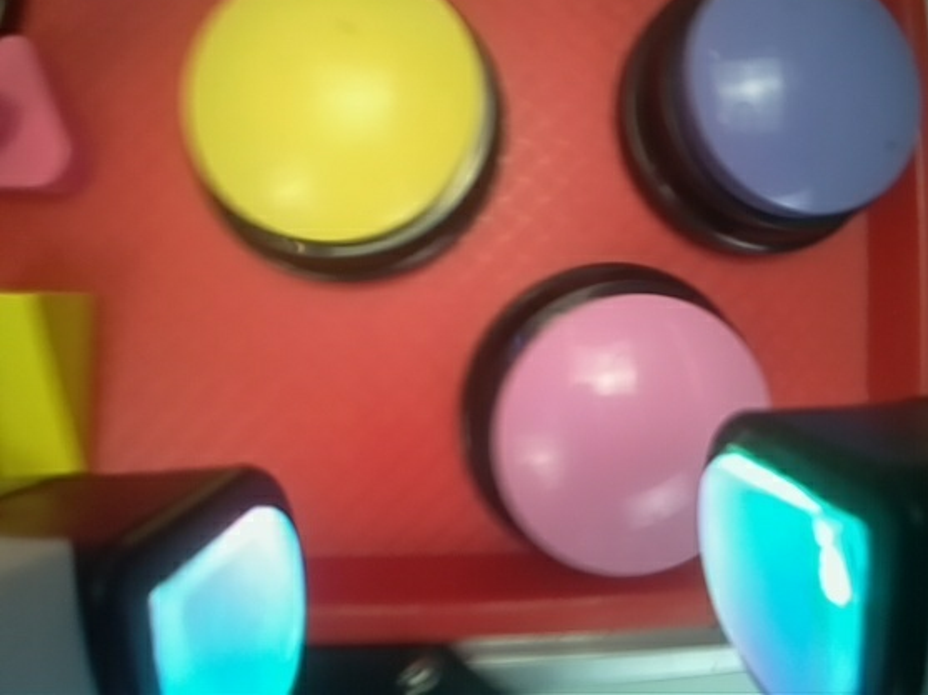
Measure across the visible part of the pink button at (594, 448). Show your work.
Actual size ≈ 7.6 cm
Opposite edges: (546, 552), (674, 281)
Size in pixels = √((674 − 546)² + (552 − 281)²) = 300 px
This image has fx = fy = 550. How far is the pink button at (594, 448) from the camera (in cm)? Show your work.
Distance = focal length × actual size / size in pixels = 550 × 7.6 / 300 = 13.9 cm
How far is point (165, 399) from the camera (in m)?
0.155
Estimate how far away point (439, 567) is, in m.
0.159
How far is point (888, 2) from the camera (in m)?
0.166
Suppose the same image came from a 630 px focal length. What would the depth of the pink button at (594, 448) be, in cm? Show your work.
Distance = focal length × actual size / size in pixels = 630 × 7.6 / 300 = 16.0 cm
